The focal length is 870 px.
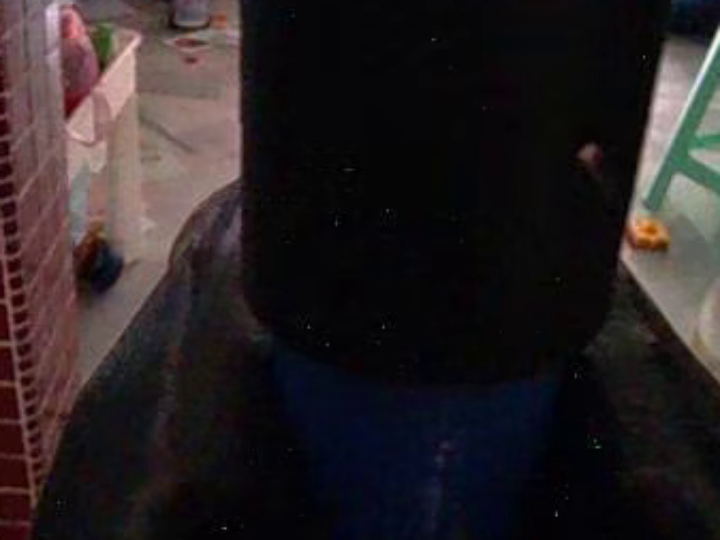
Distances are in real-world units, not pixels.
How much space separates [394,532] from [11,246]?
2.474 feet

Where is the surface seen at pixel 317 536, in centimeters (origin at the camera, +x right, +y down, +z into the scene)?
(-0.3, 2.0, 6.8)

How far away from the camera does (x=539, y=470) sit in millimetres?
69

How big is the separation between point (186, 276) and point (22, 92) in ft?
2.39

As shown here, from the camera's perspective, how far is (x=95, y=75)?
1.09 meters

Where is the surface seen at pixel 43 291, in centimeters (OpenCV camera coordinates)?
(-31.0, 2.1, 84.5)

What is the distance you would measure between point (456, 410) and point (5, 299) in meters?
0.79

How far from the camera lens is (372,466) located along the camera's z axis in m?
0.06

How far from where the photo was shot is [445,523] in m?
0.07

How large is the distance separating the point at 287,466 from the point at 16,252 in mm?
760

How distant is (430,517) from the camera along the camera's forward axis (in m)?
0.07

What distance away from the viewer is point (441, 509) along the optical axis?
0.07 meters

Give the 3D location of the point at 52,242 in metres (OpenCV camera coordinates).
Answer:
(-0.310, -0.028, 0.863)

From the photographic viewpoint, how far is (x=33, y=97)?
75.0 centimetres

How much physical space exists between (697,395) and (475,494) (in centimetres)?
1.7

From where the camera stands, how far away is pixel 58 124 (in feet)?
2.74

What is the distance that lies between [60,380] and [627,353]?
0.95m

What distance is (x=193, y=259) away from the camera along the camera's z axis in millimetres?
69
